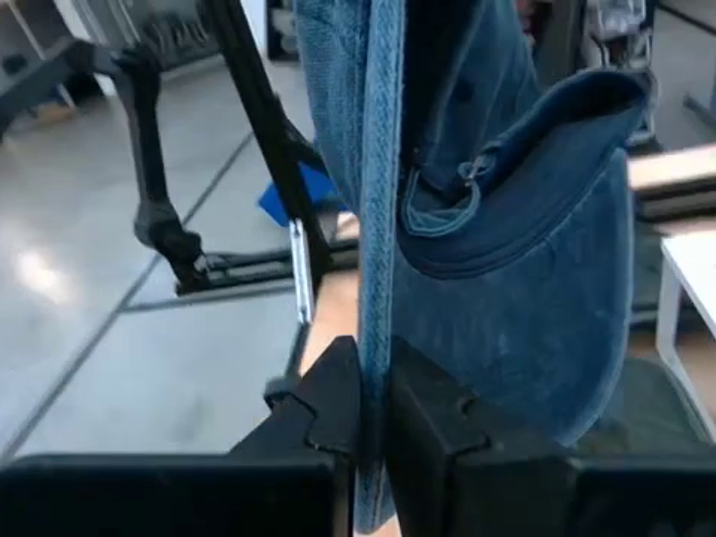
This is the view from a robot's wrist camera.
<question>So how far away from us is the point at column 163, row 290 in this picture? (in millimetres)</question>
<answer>2497</answer>
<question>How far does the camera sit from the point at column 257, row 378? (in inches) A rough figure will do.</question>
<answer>71</answer>
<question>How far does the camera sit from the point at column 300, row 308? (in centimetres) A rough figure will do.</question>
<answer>72</answer>
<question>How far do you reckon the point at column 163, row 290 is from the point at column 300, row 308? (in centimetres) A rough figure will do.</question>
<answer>202</answer>
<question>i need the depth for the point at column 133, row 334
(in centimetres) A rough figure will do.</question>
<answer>223</answer>
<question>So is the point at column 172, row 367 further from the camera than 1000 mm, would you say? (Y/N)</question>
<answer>Y</answer>
